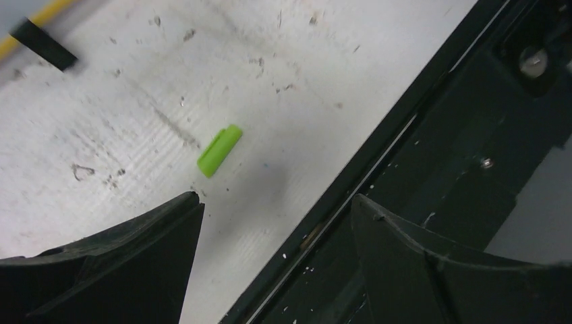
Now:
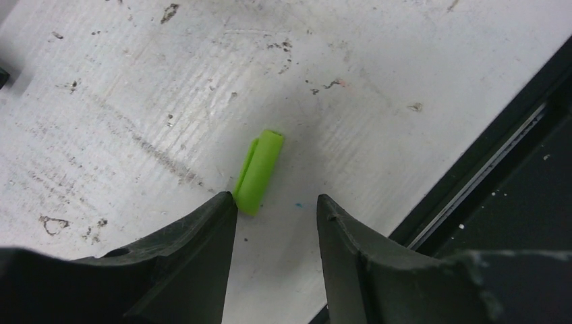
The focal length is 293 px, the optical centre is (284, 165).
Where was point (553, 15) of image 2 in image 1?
[408, 61]
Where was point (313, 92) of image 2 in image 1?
[276, 91]
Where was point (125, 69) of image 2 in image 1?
[155, 66]
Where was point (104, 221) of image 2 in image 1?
[123, 170]
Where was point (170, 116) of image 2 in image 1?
[183, 98]
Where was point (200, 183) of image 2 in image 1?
[198, 146]
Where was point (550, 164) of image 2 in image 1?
[419, 147]
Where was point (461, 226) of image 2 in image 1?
[372, 186]
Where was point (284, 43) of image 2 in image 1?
[260, 60]
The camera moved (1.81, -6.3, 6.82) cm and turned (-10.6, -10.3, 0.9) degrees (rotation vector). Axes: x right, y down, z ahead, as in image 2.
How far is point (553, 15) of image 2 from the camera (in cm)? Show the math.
Match in image 1: (408, 61)
Lens distortion: small
With the camera's turn undone = (408, 61) rotated by (10.6, 10.3, -0.9) degrees = (490, -24)
Parallax in x = 490 - 553 = -63 px
Pixels from centre = 490 - 284 = 206 px
Depth = (focal length * move right - pixels from centre * move ahead) / parallax = (293 * 1.81 - 206 * 6.82) / (-63) = (530.33 - 1404.92) / (-63) = -874.59 / (-63) = 13.9 cm
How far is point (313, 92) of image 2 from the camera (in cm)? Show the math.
Match in image 1: (276, 91)
Lens distortion: small
With the camera's turn undone = (276, 91) rotated by (10.6, 10.3, -0.9) degrees = (329, 28)
Parallax in y = 28 - 92 = -64 px
Pixels from centre = 28 - 165 = -137 px
Depth = (focal length * move down - pixels from centre * move ahead) / parallax = (293 * (-6.3) - (-137) * 6.82) / (-64) = (-1845.9 - (-934.34)) / (-64) = -911.56 / (-64) = 14.2 cm
